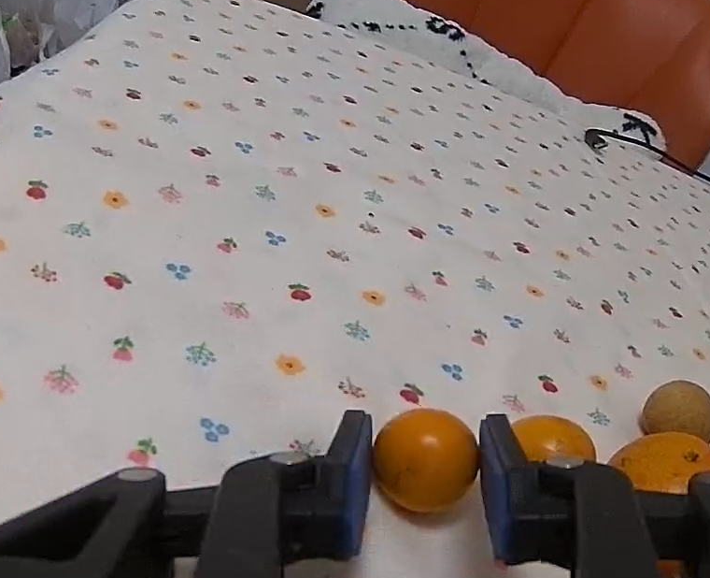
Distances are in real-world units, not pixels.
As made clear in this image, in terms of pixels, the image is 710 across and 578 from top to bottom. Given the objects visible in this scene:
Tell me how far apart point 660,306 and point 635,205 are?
0.410 feet

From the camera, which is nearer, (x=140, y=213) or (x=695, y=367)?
(x=140, y=213)

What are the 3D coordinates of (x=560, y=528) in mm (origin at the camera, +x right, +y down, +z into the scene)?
(32, 38, 102)

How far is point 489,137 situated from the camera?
15.43 inches

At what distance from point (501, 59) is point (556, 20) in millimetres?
141

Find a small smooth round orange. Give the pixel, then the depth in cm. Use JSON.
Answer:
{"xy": [425, 457], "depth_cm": 15.2}

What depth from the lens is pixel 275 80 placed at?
1.095ft

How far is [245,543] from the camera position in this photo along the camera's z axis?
8.1cm

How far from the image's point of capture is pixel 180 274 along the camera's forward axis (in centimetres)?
19.8

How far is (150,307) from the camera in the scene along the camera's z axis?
0.601ft

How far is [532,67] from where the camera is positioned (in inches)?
34.99

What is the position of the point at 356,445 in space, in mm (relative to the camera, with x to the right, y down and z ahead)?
(0, 30, 130)

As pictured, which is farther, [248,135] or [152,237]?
[248,135]

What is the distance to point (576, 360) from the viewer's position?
0.244m

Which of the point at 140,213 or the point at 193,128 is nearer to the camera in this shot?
the point at 140,213

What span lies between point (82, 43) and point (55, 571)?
10.74 inches

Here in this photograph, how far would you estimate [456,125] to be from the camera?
385 millimetres

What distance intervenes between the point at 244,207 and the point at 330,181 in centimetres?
4.9
